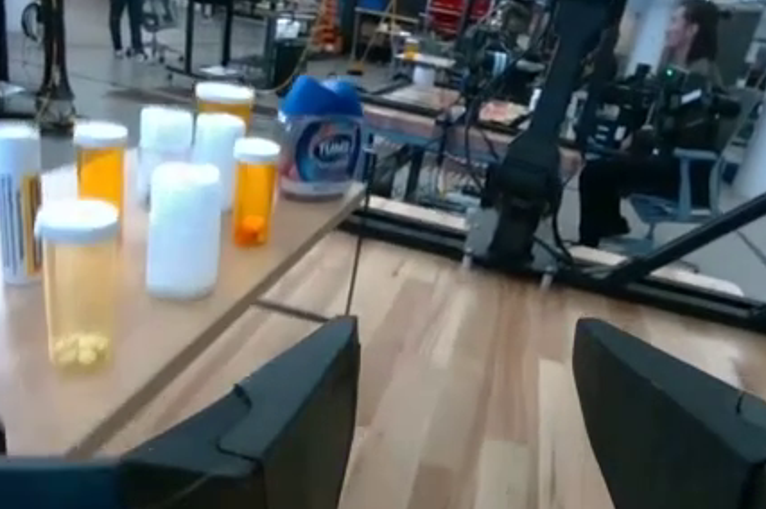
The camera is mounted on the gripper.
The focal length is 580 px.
| lens-to-white bottle @ (183,233) distance | 27.1 cm |
| the white bottle @ (183,233) length estimate | 6.5 cm |
